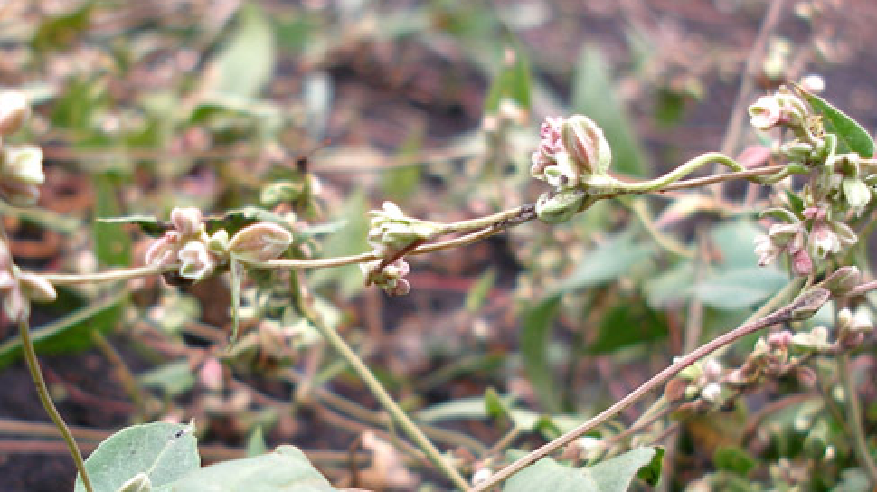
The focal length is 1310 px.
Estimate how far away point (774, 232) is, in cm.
13.6
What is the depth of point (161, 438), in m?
0.139
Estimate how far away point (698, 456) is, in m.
0.193
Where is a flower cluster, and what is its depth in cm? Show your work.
Location: (821, 192)
Opposite edges: (794, 89), (814, 272)
Size in pixels = √((814 − 794)² + (272 − 89)²) = 184 px
Actual size ≈ 1.9 cm
Distance from the camera = focal length × actual size / size in pixels = 1310 × 1.9 / 184 = 13.5 cm
